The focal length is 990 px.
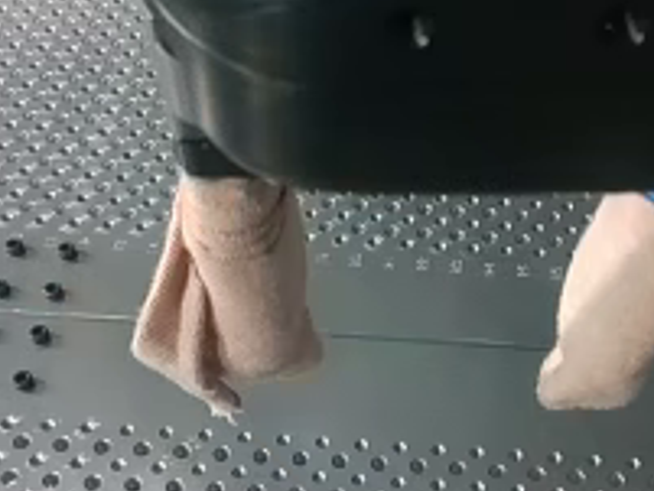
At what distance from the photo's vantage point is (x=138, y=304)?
547 mm

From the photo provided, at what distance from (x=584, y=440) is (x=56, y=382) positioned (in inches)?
10.77

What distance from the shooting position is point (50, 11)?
0.735 meters

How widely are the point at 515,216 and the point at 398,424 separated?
14.8 cm

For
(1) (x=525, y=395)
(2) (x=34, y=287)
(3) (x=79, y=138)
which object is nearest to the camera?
(1) (x=525, y=395)

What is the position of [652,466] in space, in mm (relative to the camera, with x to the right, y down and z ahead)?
(163, 111, 485)

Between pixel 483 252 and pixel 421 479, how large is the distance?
13.7 centimetres

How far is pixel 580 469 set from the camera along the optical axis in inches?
19.21

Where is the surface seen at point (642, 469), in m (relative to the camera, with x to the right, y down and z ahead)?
(0.158, 0.113, 0.485)

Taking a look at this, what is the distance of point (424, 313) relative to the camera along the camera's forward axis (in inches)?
20.76

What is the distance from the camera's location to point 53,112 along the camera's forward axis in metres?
0.645

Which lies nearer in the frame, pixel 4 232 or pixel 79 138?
pixel 4 232

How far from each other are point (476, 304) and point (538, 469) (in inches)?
3.72

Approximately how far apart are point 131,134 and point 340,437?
24.2cm

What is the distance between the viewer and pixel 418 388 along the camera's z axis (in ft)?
1.677

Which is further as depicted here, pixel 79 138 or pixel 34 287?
pixel 79 138

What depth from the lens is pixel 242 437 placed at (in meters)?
0.507

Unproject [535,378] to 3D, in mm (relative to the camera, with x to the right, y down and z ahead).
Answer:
(108, 69, 506)

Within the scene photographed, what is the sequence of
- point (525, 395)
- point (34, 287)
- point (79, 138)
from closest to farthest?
1. point (525, 395)
2. point (34, 287)
3. point (79, 138)

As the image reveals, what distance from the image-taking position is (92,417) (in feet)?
1.674

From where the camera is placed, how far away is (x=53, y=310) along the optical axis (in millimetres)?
549

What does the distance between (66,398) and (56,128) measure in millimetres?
195

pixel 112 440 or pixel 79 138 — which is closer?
pixel 112 440
